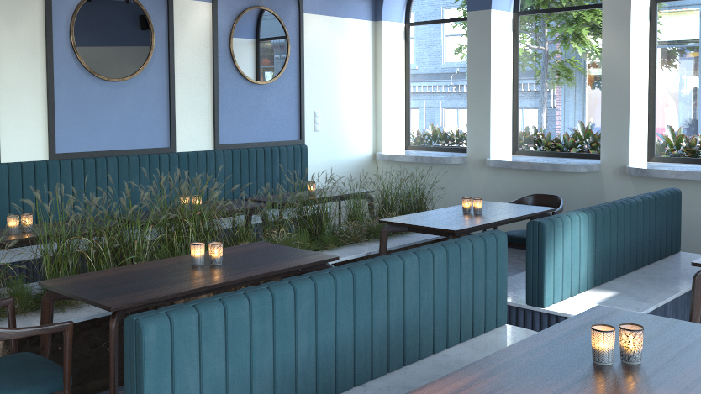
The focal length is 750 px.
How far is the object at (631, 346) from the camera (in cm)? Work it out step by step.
Opposite edges: (631, 323), (630, 364)
True size: about 13.7 cm
Size in pixels = sqrt((631 - 630)^2 + (364 - 323)^2) = 41 px
Distance from the camera = focal length * true size / size in pixels = 750 * 13.7 / 41 = 250.6 cm
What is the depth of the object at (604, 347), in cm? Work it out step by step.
Opposite edges: (603, 324), (602, 365)
True size: about 13.8 cm
Size in pixels = sqrt((603 - 602)^2 + (365 - 324)^2) = 41 px
Distance from the camera = focal length * true size / size in pixels = 750 * 13.8 / 41 = 252.4 cm
